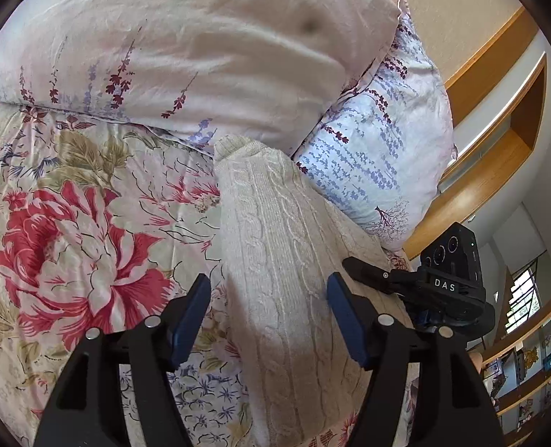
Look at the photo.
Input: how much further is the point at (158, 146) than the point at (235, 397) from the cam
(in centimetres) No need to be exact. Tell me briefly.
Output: 8 cm farther.
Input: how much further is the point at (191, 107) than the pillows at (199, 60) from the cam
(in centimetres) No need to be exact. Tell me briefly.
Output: 4 cm farther.
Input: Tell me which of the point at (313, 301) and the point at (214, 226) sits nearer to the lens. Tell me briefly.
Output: The nearer one is the point at (313, 301).
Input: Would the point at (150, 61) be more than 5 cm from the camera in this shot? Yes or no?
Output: yes
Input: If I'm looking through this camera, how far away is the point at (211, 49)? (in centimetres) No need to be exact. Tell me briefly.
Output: The depth is 12 cm.
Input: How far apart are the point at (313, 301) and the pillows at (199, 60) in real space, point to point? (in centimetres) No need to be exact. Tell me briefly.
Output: About 19 cm apart.
